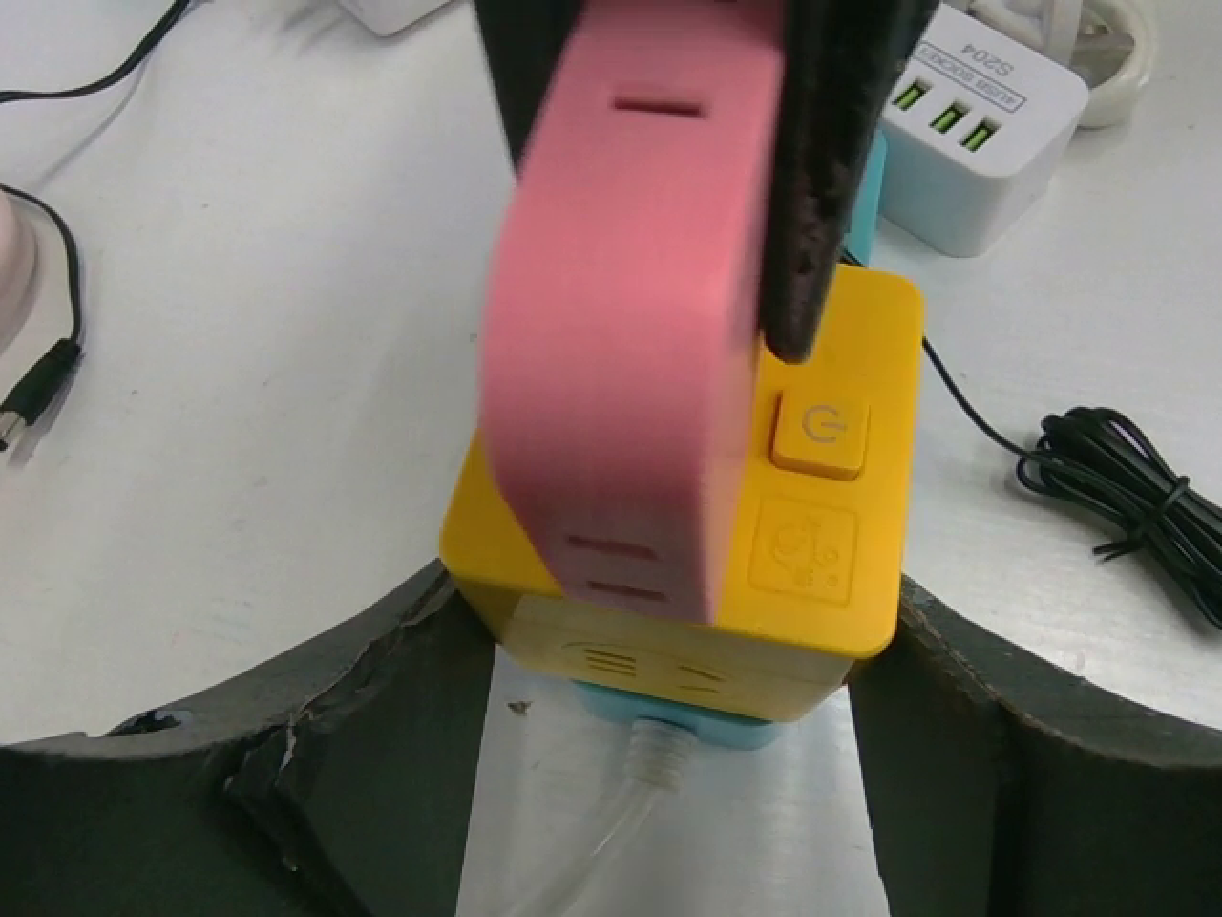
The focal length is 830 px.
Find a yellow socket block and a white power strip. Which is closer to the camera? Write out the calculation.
Yellow socket block: at (823, 545), depth ≈ 9.1 cm
White power strip: at (988, 115), depth ≈ 20.9 cm
Compare the depths: 9.1 < 20.9
Answer: yellow socket block
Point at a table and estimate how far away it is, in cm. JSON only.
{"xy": [241, 423], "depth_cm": 21.0}
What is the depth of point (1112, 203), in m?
0.237
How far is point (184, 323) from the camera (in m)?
0.223
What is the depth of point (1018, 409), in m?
0.209
